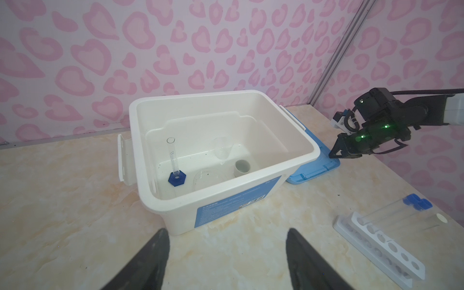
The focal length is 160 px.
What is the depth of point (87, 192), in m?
0.354
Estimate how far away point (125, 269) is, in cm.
6.5
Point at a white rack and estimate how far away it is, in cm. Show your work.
Position in the image: (397, 263)
Edges: (370, 260), (389, 237)
Size in the image = sqrt((389 - 370)^2 + (260 - 237)^2) = 30 px
Physical size: about 6.3 cm
Depth = focal length * physical size / size in the image = 160 * 6.3 / 30 = 33.6 cm
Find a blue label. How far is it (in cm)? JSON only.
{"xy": [216, 209], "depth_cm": 29.8}
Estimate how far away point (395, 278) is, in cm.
34.0
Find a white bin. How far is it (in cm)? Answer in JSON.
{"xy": [240, 115], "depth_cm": 46.5}
